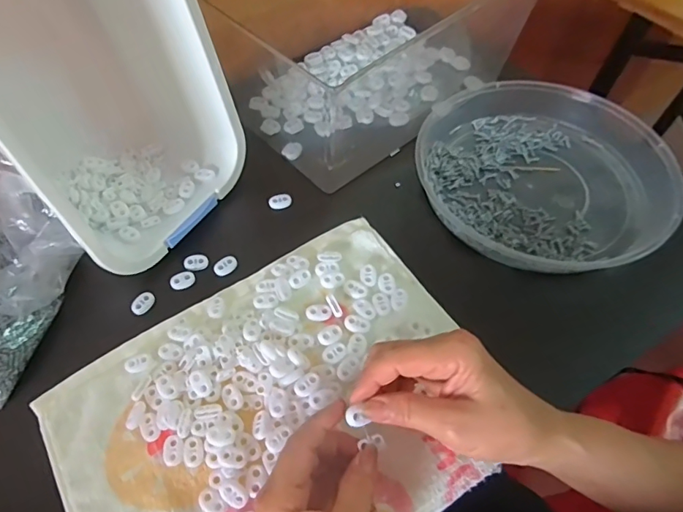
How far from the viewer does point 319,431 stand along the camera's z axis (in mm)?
302

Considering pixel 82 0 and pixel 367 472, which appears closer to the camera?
pixel 367 472

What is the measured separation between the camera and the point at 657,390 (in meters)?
0.778

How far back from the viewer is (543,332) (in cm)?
44.6

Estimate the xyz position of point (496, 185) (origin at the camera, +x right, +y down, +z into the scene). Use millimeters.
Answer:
(154, -71, 516)

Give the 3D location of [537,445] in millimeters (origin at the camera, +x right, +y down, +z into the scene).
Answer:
(113, 111, 292)

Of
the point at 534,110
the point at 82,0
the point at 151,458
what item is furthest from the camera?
the point at 534,110

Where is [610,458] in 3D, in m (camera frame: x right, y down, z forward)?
(0.160, 0.123, 0.307)

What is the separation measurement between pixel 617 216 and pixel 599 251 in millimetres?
56

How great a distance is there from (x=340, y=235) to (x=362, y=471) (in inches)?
9.00

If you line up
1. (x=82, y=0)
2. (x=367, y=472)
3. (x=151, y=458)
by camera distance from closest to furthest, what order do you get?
(x=367, y=472) → (x=151, y=458) → (x=82, y=0)

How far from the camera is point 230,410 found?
36.1 centimetres

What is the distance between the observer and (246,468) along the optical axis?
33.9 centimetres

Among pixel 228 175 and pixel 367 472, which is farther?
pixel 228 175

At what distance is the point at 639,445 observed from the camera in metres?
0.323

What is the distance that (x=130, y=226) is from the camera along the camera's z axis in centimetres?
44.4

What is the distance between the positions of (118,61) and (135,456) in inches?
14.57

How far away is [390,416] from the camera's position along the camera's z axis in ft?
1.016

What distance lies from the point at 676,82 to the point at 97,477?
5.174 feet

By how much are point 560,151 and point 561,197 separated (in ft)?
0.215

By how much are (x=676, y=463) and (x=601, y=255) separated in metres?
0.195

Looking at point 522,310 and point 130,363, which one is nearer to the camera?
point 130,363

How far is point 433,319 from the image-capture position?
417 millimetres
